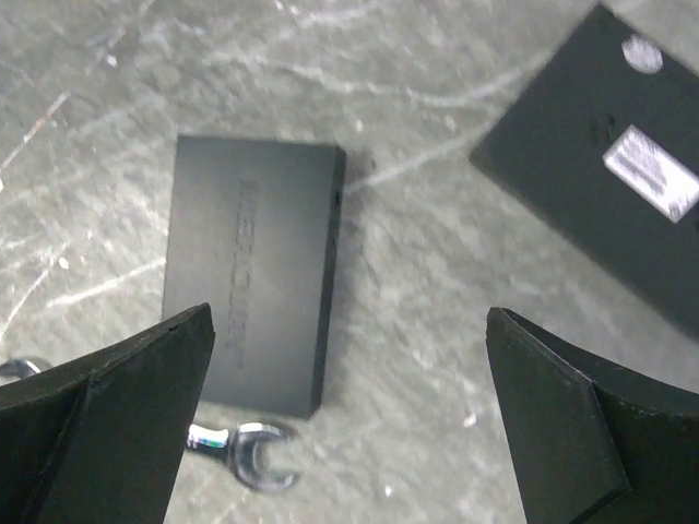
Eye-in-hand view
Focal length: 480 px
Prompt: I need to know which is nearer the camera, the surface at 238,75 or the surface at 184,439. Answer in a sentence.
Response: That would be the surface at 184,439.

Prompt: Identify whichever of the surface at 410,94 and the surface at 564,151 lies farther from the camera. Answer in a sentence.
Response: The farther one is the surface at 410,94.

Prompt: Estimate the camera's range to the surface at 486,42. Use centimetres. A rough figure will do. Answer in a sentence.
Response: I'd estimate 27 cm.

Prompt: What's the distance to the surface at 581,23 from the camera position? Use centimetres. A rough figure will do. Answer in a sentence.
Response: The surface at 581,23 sits about 24 cm away.

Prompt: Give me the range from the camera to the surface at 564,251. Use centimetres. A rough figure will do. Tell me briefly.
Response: Roughly 26 cm from the viewpoint.

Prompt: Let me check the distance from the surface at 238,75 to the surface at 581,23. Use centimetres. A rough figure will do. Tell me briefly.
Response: Roughly 20 cm.

